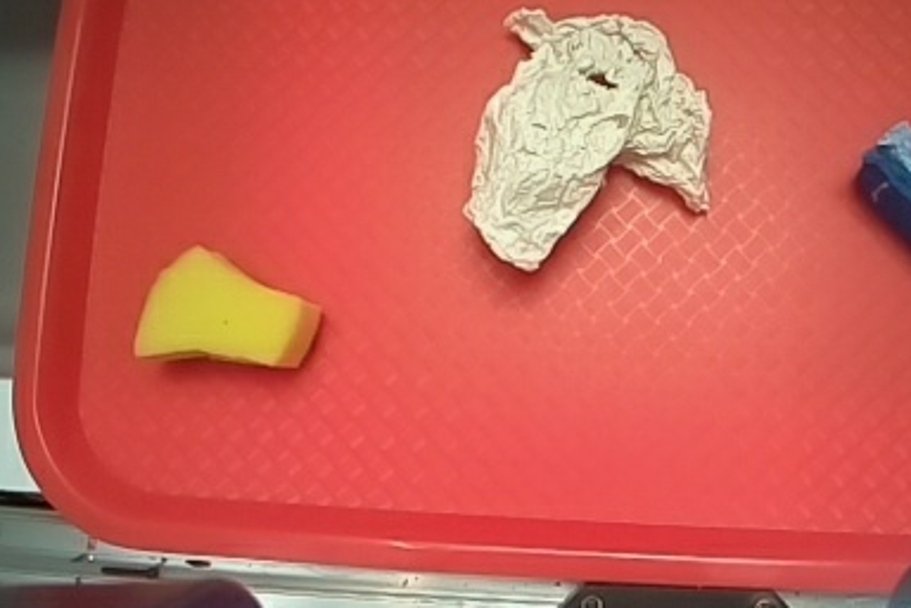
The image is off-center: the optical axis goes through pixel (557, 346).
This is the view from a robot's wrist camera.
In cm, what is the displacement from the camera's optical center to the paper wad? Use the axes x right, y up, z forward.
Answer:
(1.0, 7.9, 29.3)
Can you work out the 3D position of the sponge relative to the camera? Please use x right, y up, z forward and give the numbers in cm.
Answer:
(-12.4, 1.3, 28.9)
